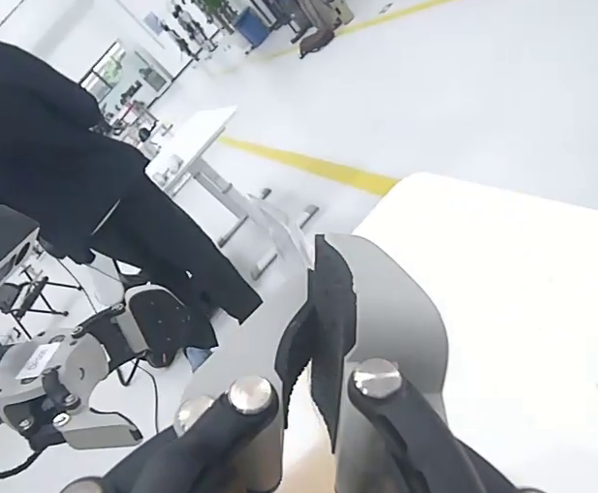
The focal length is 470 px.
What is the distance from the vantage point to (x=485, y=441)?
38.5cm

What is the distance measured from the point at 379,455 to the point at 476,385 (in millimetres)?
391

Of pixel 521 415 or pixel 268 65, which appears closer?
pixel 521 415

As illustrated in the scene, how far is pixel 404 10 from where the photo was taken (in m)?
3.25

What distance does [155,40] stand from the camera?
23.093ft

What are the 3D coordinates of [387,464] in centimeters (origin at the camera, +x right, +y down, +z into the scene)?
(1.4, 3.7, 7.6)

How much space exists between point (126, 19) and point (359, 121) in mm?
5709

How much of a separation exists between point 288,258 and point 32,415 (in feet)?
6.28

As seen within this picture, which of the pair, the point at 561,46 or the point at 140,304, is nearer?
the point at 140,304

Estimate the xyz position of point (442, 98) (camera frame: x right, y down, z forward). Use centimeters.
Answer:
(65.1, -68.4, 215.1)

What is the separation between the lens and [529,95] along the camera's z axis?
5.619 feet

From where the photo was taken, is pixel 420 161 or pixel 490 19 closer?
pixel 420 161

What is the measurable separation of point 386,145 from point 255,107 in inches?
97.64

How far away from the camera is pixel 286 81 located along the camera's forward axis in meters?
4.26

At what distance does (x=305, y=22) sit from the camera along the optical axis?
186.38 inches

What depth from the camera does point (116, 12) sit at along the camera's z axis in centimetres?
684.5

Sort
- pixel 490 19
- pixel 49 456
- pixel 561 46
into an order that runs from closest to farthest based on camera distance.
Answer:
pixel 561 46 < pixel 490 19 < pixel 49 456

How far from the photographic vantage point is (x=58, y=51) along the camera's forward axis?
6.76 meters

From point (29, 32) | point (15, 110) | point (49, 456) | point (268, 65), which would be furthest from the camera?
point (29, 32)

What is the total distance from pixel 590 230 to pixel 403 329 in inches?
17.34

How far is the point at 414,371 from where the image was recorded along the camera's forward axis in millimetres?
89

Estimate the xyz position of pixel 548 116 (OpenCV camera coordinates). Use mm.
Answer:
(854, -450, 1572)

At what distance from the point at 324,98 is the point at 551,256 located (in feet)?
9.89
